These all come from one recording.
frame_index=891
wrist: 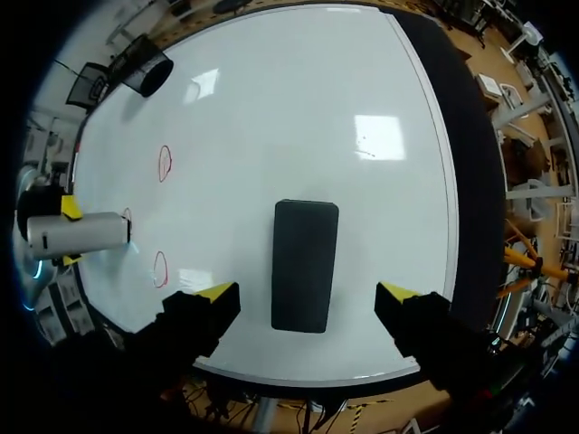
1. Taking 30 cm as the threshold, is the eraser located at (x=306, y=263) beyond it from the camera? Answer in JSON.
{"result": false}
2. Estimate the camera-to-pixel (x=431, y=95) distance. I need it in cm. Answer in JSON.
{"result_cm": 15.8}
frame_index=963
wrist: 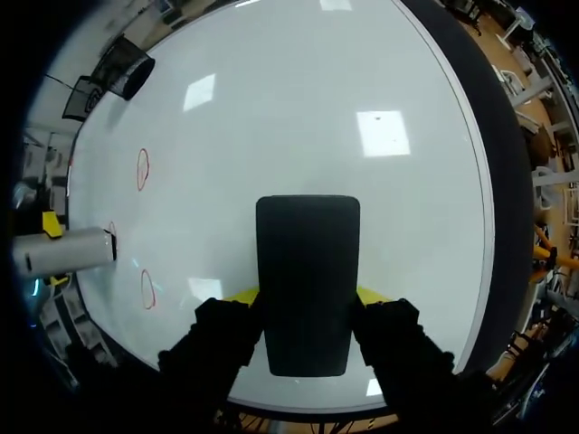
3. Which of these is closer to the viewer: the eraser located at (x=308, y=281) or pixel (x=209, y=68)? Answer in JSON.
{"result": "eraser located at (x=308, y=281)"}
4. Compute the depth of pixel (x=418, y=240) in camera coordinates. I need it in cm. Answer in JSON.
{"result_cm": 11.9}
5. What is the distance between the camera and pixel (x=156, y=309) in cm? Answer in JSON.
{"result_cm": 15.6}
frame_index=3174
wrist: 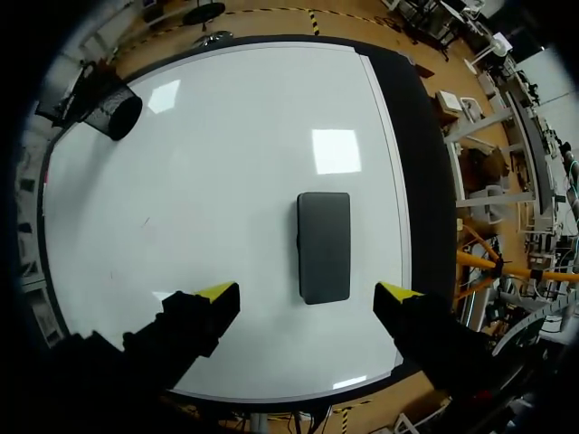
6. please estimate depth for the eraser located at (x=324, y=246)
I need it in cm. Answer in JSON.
{"result_cm": 17.6}
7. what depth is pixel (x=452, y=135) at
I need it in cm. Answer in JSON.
{"result_cm": 100.5}
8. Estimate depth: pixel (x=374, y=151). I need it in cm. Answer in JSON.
{"result_cm": 22.6}
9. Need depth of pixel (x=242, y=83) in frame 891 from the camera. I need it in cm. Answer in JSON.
{"result_cm": 17.9}
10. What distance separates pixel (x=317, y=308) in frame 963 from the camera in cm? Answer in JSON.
{"result_cm": 8.4}
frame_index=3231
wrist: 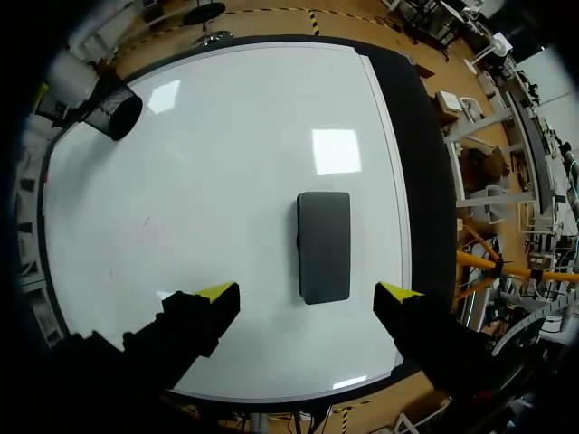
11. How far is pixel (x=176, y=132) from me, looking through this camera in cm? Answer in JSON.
{"result_cm": 19.3}
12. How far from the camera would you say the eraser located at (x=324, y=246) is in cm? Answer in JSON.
{"result_cm": 17.6}
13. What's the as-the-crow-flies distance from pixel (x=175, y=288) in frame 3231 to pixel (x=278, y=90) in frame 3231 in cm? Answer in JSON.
{"result_cm": 28.9}
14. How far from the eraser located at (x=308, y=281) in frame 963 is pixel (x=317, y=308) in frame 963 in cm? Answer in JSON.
{"result_cm": 1.5}
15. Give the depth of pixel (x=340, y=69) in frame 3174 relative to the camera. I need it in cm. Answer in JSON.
{"result_cm": 22.5}
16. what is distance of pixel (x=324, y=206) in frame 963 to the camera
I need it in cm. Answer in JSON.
{"result_cm": 8.3}
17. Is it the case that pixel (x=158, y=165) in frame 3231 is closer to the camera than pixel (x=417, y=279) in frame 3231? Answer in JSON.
{"result": true}
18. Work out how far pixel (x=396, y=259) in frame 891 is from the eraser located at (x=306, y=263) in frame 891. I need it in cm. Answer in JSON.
{"result_cm": 9.7}
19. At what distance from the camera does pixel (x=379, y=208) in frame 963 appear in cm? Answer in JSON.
{"result_cm": 12.3}
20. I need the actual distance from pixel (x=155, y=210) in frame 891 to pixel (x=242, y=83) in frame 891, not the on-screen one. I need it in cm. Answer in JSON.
{"result_cm": 19.3}
